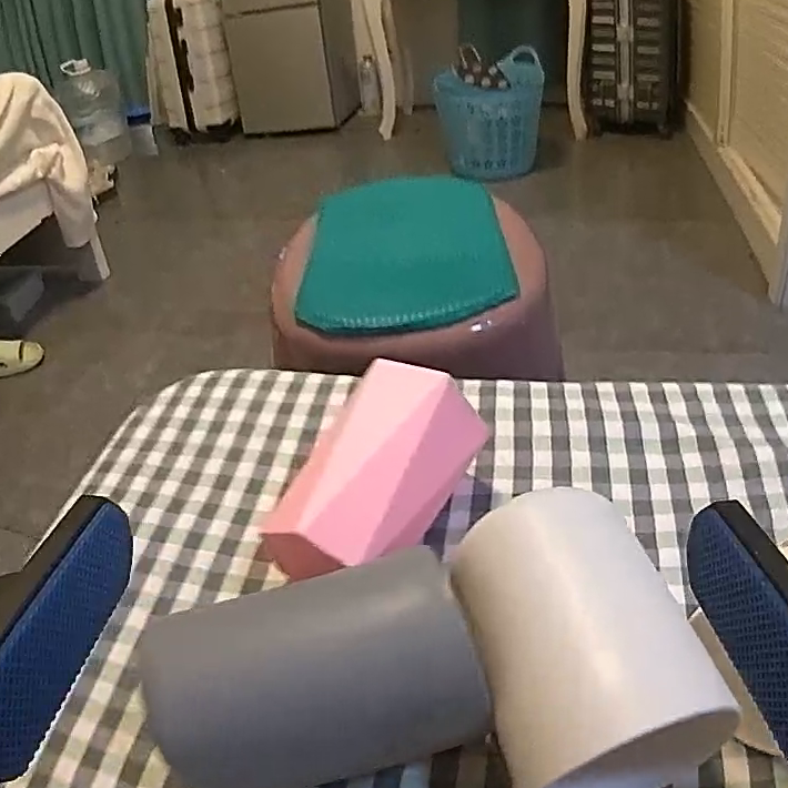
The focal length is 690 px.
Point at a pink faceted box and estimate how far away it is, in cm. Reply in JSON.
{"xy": [376, 484], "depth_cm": 26.0}
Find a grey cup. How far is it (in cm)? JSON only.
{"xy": [311, 672], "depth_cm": 17.5}
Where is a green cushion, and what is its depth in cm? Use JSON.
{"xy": [416, 272], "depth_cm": 59.9}
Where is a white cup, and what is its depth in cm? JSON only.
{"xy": [588, 649], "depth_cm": 17.0}
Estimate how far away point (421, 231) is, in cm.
66.8
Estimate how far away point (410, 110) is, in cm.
269.7
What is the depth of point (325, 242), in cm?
66.5
